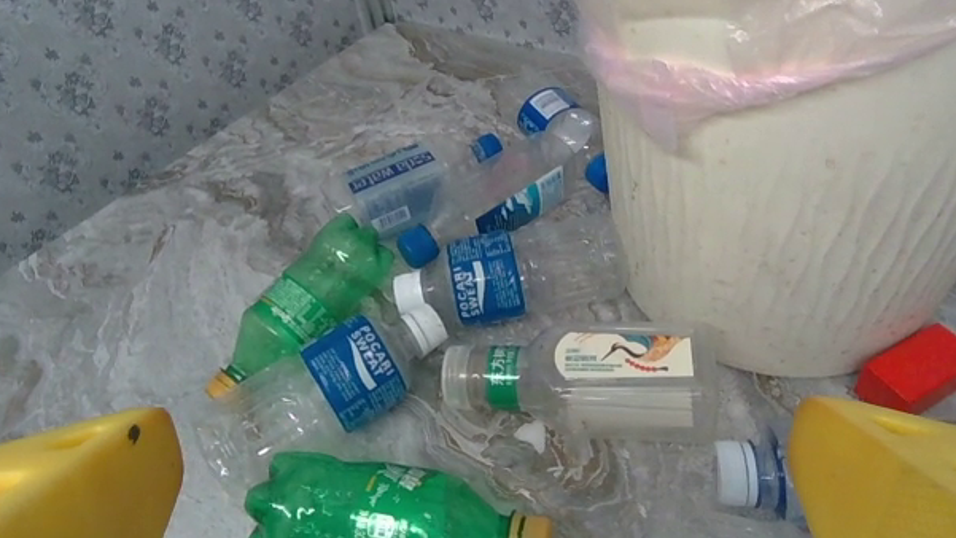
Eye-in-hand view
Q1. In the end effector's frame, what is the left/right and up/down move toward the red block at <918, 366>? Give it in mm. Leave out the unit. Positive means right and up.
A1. 254, -167

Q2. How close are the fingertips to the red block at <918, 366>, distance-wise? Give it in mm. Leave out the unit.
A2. 369

